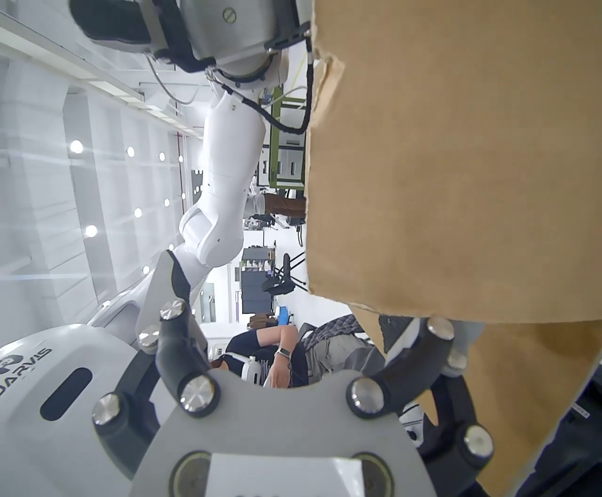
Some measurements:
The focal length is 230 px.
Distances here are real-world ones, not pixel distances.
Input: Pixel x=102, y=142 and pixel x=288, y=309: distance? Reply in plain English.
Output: Approximately 4.92 m.
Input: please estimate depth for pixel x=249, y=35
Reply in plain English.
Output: Maybe 0.14 m.
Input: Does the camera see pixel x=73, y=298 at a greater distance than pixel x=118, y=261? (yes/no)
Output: No.
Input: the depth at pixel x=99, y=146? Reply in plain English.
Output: Approximately 4.08 m.
